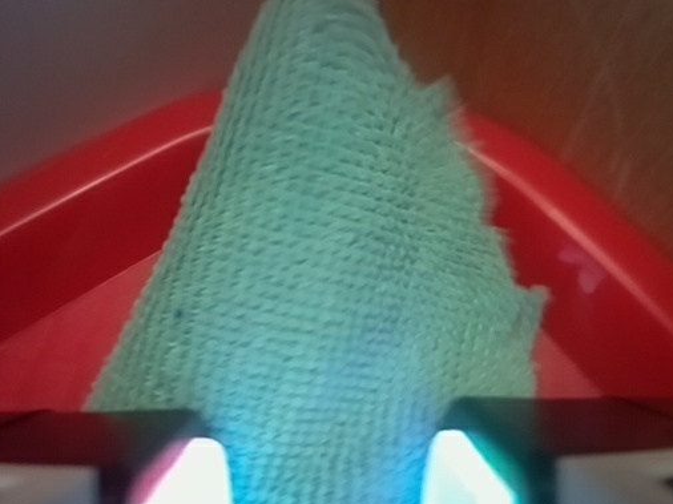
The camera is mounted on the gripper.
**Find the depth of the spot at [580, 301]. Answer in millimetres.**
That's 76mm.

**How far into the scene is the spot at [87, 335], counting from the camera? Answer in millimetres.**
78mm, roughly.

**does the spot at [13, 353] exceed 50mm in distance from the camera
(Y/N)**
Y

